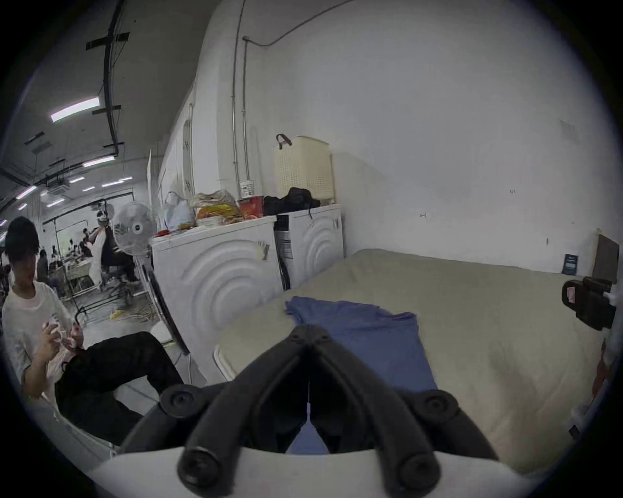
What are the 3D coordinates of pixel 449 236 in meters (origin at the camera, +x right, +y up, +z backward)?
(0.909, 0.091, -0.995)

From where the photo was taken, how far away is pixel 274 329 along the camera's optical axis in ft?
1.84

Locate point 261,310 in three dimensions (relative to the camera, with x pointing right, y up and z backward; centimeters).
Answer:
(-20.0, -23.9, -68.6)

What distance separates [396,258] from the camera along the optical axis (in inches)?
42.45

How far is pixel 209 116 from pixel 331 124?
1230 millimetres

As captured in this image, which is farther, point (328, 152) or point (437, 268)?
point (328, 152)

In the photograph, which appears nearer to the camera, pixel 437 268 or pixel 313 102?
pixel 437 268

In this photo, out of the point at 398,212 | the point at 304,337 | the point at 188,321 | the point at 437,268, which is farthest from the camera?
the point at 398,212

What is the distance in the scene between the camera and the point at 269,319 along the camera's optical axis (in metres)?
0.62

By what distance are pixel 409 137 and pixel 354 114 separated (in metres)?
0.47

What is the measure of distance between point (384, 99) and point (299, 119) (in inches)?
32.78

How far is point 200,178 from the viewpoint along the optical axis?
1.71 metres

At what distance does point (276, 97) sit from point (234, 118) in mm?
560

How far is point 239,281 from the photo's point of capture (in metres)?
0.73

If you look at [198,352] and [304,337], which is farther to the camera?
[198,352]

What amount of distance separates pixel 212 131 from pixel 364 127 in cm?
135.8

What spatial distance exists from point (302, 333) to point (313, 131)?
174.2 centimetres

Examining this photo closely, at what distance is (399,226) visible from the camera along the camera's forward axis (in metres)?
1.22

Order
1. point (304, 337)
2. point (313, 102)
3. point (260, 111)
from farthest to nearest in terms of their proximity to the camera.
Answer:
point (260, 111), point (313, 102), point (304, 337)

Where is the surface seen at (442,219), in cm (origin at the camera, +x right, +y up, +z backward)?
(85.7, 19.8, -100.8)

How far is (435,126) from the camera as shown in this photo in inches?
33.27

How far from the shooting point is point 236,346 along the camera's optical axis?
501mm

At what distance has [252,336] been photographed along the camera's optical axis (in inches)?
21.07
